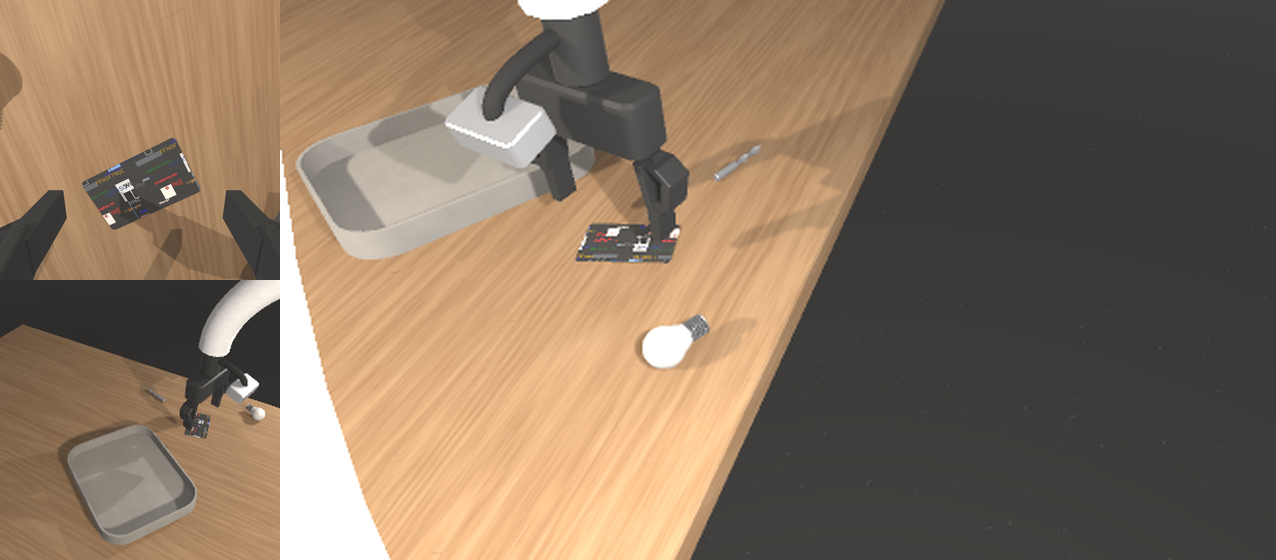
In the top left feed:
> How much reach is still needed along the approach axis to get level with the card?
approx. 3.7 cm
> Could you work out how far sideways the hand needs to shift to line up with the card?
left: 0.2 cm
